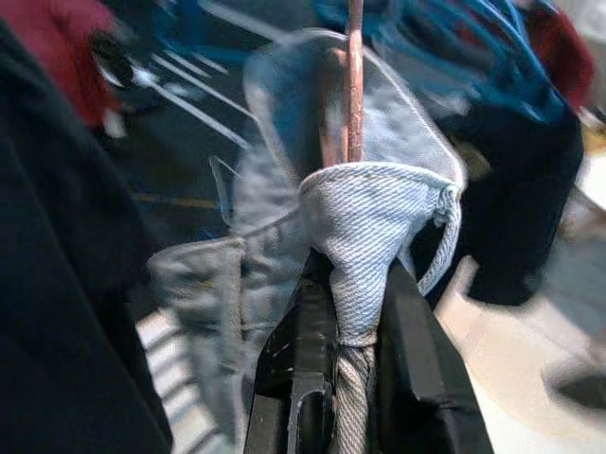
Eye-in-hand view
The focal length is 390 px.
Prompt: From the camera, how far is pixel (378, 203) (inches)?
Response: Estimated at 2.9 in.

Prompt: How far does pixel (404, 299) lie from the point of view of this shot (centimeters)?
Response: It's about 7.1 cm away.

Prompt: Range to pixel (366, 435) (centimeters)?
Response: It's roughly 7.1 cm from the lens.

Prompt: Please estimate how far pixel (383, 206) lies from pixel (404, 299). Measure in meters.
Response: Approximately 0.018 m.

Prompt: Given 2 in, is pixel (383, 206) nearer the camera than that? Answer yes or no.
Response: No.

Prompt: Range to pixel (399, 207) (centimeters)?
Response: It's 7.5 cm away.

